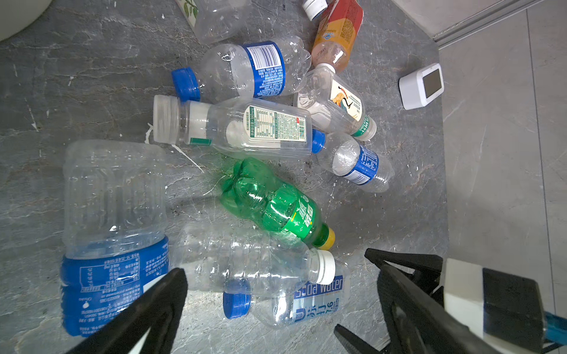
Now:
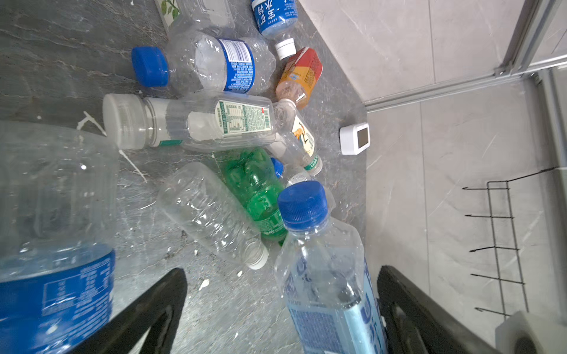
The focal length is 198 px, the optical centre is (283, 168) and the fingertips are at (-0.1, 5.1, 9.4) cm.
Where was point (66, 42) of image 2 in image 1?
[124, 69]
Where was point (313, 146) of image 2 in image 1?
[360, 109]
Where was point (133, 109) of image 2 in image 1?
[172, 108]
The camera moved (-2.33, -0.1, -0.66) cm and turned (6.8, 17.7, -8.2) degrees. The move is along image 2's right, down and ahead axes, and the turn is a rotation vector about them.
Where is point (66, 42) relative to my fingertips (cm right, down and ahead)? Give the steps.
Same point in image 1: (124, 69)
Lens distortion: small
Corrected for the turn = (124, 69) rotated by (-6.8, -17.7, 8.2) degrees = (27, 35)
Disparity in x = 27 - 66 = -39 px
Pixels from centre = 27 - 283 = -256 px
Depth = (focal length · move right - pixels from centre · move ahead) / disparity = (198 · (-2.33) - (-256) · (-0.66)) / (-39) = (-461.34 - 168.96) / (-39) = -630.3 / (-39) = 16.2 cm
Right of the camera ≈ -17.8 cm
Down from the camera ≈ -9.6 cm
From the fingertips = (right, down, depth) - fingertips = (-17.8, -9.6, 16.2) - (-0.1, 5.1, 9.4) = (-17.7, -14.7, 6.8) cm
Between the fingers? no
